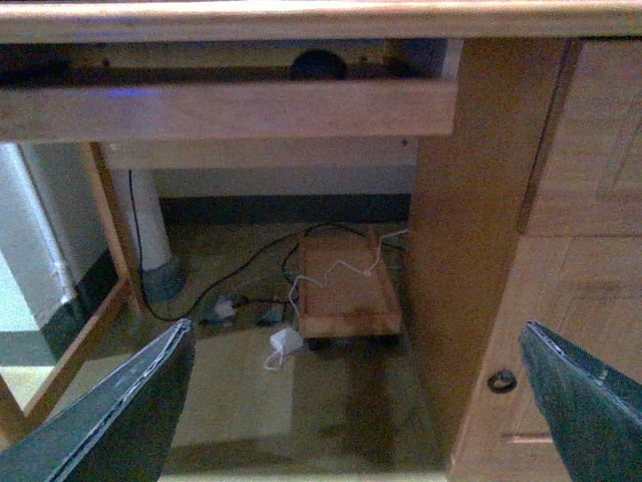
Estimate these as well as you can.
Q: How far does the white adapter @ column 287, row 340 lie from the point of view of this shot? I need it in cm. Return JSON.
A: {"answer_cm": 96.8}
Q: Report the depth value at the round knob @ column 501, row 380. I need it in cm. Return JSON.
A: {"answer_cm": 58.0}
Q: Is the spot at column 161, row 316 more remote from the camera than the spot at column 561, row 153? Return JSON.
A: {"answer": true}
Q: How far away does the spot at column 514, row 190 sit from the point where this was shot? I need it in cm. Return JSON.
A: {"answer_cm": 46.5}
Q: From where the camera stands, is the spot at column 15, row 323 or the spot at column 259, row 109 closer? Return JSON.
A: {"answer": "spot at column 259, row 109"}
